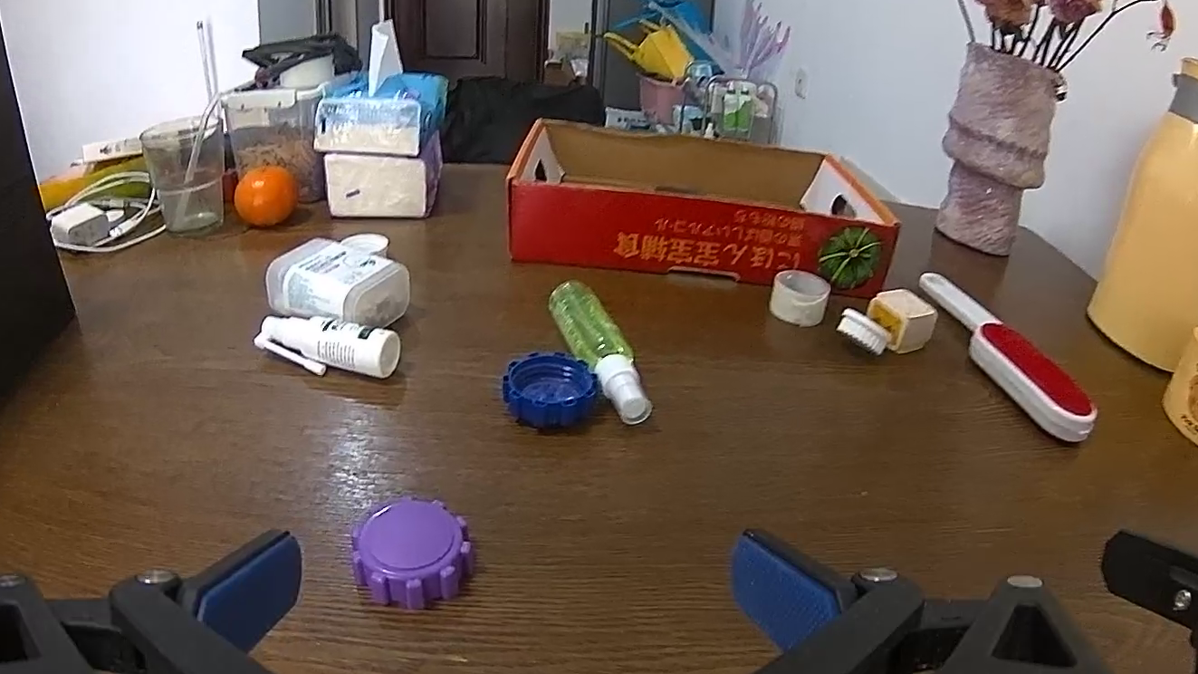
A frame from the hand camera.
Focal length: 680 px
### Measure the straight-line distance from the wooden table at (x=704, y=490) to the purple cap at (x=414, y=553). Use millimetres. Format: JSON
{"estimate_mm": 152}

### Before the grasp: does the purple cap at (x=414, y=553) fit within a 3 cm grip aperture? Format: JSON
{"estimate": false}

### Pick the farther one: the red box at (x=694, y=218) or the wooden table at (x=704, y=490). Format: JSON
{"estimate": "red box"}

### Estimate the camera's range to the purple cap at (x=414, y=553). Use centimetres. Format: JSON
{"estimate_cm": 27.4}

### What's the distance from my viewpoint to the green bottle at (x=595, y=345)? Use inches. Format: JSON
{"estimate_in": 15.8}

